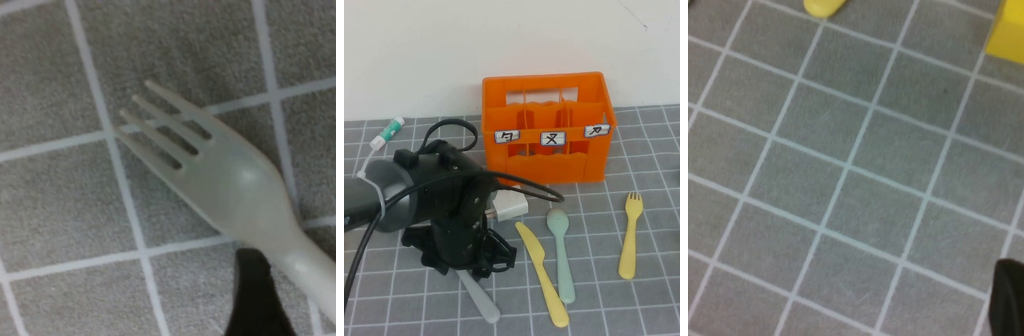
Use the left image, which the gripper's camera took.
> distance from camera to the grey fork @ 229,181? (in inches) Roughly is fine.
5 in
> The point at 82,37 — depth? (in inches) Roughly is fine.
5 in
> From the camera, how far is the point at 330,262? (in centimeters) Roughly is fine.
12 cm
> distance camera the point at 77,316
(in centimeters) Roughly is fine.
15 cm
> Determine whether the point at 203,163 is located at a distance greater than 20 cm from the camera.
no
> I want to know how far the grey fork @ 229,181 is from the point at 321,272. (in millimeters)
37 mm
